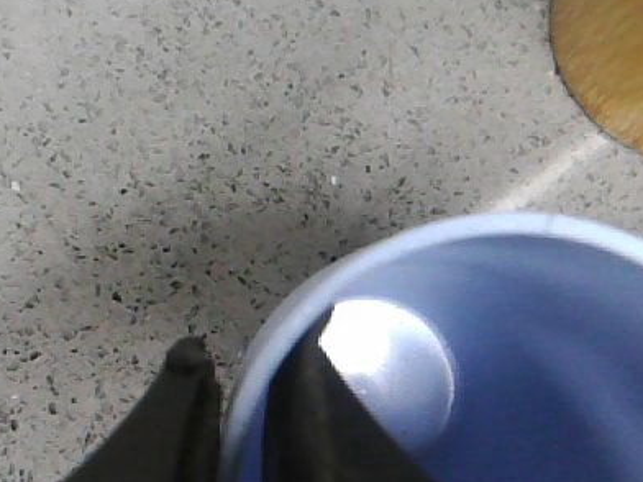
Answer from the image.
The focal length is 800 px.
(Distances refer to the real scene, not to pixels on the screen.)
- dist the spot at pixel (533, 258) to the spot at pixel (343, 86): 116 mm.
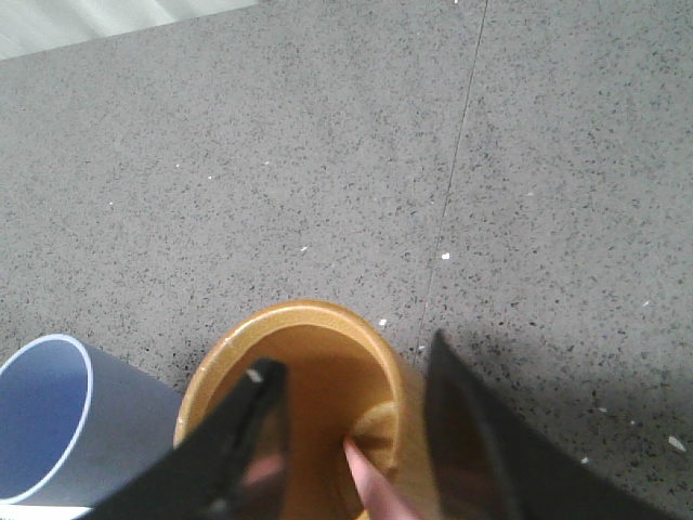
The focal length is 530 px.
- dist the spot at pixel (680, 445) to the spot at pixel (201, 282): 305 mm.
